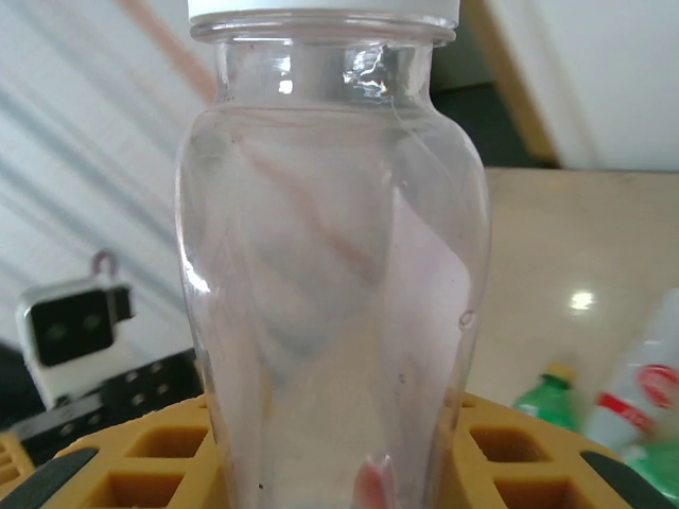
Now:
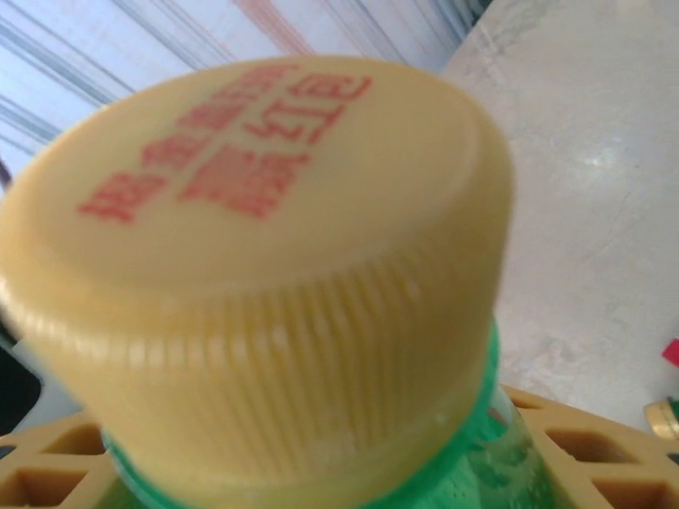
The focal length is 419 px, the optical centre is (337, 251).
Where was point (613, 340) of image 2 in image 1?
hidden
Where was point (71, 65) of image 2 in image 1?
[145, 208]
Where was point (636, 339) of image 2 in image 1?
hidden
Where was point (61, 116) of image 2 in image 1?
[129, 243]
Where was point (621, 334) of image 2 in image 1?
hidden
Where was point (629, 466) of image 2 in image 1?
on the gripper
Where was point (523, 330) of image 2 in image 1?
hidden
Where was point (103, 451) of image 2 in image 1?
on the gripper
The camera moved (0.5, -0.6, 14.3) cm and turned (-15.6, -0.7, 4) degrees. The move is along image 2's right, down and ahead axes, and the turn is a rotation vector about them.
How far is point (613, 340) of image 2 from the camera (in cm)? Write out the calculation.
Same point in image 1: hidden, so can't triangulate
Depth by eye ≈ 34.7 cm
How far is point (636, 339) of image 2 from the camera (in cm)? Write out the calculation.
Same point in image 1: hidden, so can't triangulate
Depth by eye ≈ 33.6 cm
